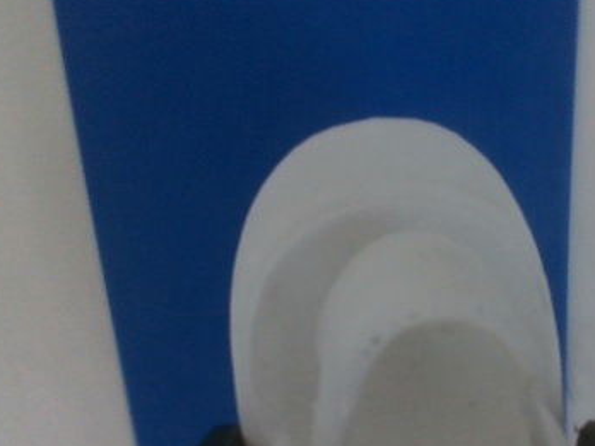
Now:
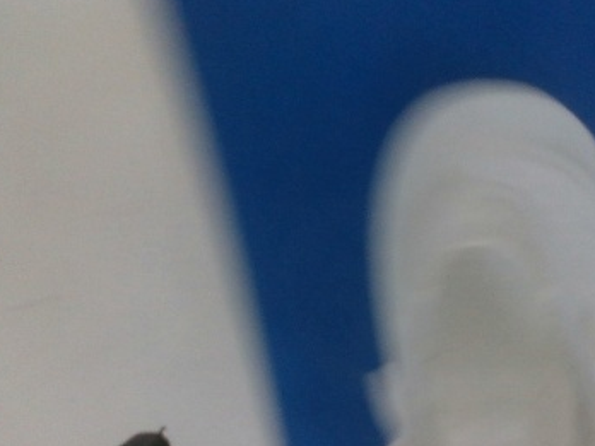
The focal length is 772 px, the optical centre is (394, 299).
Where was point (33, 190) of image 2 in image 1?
out of view
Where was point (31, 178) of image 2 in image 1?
out of view
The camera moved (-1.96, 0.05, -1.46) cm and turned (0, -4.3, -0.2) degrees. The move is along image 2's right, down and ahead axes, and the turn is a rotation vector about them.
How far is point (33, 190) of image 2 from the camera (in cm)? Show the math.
In image 1: out of view, so can't triangulate
Depth by eye ≈ 19.5 cm
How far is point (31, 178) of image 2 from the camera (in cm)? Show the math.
In image 1: out of view, so can't triangulate
Depth by eye ≈ 19.4 cm
